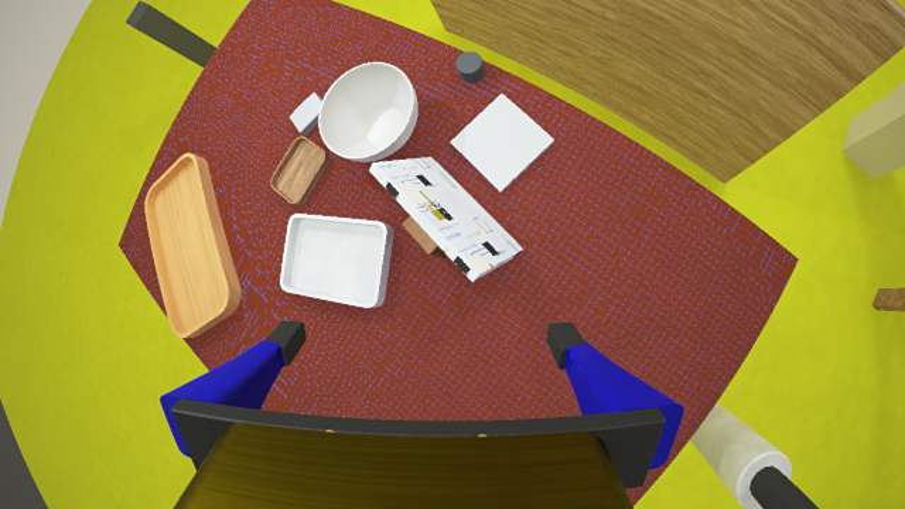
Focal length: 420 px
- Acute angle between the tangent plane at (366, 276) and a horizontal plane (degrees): 0
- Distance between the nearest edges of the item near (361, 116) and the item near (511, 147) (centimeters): 5.2
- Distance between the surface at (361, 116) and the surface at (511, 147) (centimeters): 22.8
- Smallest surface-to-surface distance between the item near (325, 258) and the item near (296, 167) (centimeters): 1.9
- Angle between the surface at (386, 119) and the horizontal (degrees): 0
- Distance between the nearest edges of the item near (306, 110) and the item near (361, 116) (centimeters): 4.9
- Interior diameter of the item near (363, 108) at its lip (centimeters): 13.5
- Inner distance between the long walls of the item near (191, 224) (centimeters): 16.6
